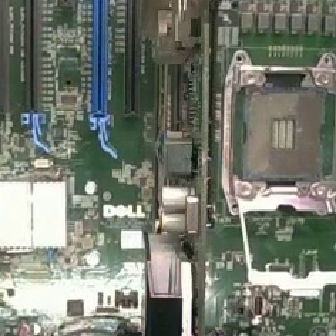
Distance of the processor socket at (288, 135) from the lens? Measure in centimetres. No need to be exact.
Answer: 36 cm from the camera.
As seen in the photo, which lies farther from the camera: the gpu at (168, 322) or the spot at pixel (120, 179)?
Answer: The spot at pixel (120, 179), by depth.
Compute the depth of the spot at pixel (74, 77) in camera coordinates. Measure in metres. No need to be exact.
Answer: 0.35 m, roughly.
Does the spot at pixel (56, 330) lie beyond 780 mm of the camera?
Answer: No
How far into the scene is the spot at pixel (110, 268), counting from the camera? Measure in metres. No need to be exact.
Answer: 0.36 m or so.
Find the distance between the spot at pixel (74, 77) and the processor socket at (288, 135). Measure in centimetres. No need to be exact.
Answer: Close to 14 cm.
